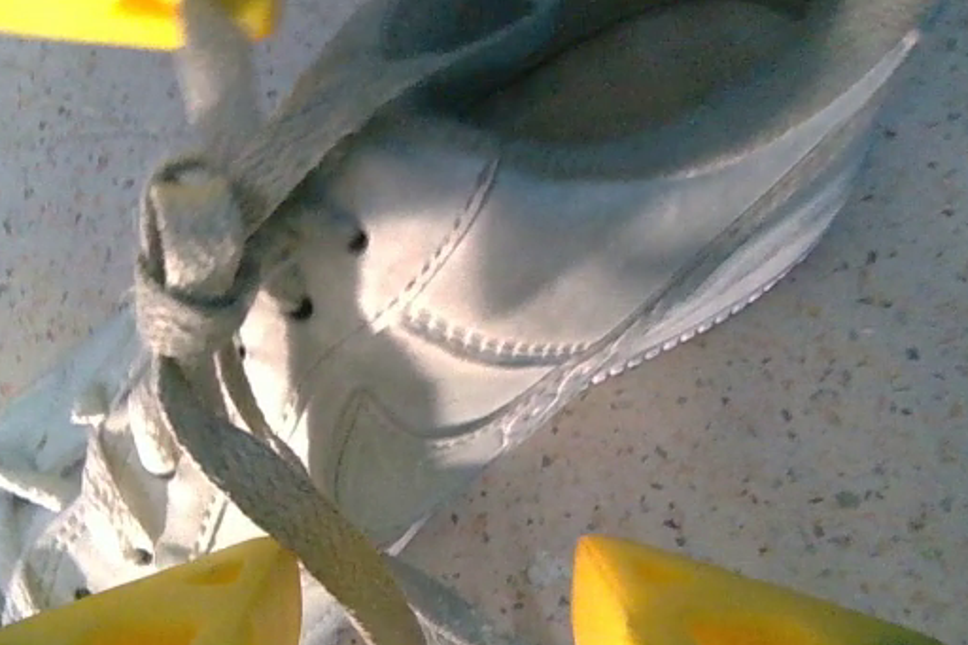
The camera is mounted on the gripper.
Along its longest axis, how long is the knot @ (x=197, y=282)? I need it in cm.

2.3 cm.

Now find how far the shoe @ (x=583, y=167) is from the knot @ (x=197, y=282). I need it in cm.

5.2 cm.

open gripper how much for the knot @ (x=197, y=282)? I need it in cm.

1.2 cm.

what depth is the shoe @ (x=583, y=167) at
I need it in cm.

9.9 cm.

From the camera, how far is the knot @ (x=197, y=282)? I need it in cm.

8.1 cm.

